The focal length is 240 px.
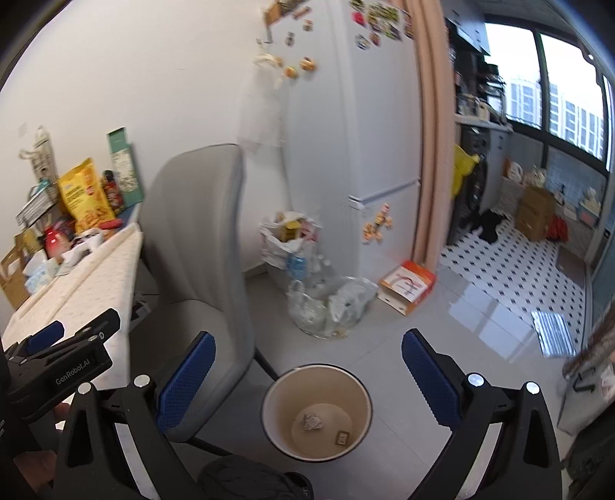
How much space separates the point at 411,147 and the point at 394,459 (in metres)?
1.250

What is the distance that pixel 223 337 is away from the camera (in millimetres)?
597

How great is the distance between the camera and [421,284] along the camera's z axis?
43.52 inches

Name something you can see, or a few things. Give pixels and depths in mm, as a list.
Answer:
- orange box (408, 287): 1106 mm
- white fridge (377, 154): 781 mm

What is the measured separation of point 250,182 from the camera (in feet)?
3.750

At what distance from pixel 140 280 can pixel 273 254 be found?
725 mm

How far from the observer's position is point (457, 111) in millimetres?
1068

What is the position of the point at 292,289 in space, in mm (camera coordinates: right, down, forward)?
(-63, 111, 1015)

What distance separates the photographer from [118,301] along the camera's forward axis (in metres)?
0.313

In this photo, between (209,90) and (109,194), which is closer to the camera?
(109,194)

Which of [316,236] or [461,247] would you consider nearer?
[316,236]

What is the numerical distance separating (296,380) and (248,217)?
93.3 cm

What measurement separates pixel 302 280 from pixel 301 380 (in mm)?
567

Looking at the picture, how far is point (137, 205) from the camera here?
2.598ft

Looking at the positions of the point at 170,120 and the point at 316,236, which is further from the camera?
the point at 316,236

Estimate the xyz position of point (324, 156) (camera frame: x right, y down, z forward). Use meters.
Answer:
(0.070, -0.427, 0.869)

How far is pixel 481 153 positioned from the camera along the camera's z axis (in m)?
1.159

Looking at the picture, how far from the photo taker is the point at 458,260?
1371 mm
